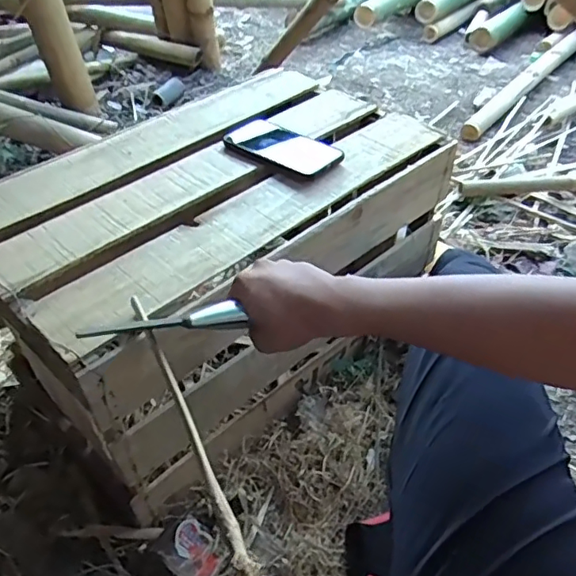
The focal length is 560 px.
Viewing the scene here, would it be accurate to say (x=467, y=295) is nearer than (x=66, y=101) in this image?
Yes

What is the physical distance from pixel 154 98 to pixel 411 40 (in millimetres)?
1004

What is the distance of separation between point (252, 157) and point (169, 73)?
1.292 meters

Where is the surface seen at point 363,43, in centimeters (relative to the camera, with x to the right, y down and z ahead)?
(27.2, -87.8, 204.7)

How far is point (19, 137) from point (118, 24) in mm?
770

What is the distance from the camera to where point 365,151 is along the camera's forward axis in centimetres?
75.1

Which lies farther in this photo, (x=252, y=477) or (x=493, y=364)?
(x=252, y=477)

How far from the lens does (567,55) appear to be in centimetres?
178.6

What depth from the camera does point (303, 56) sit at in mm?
2025

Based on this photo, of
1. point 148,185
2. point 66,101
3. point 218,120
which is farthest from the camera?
point 66,101

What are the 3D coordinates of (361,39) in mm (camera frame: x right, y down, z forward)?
(268, -902, 2064)

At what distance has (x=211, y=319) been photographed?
1.645ft

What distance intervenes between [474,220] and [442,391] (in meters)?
0.784

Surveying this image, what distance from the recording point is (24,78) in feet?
5.191

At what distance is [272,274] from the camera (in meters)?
0.514

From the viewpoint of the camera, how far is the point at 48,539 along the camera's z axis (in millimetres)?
724

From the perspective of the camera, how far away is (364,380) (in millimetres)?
858

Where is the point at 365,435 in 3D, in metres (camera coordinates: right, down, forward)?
(0.114, 0.216, 0.804)

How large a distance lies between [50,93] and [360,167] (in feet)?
4.144

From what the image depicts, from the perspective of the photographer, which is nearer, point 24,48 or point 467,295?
point 467,295

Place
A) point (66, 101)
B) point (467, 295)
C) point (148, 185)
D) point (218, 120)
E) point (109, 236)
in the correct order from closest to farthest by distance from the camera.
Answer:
1. point (467, 295)
2. point (109, 236)
3. point (148, 185)
4. point (218, 120)
5. point (66, 101)

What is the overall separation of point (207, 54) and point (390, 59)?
63.4cm

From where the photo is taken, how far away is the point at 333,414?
0.806 m
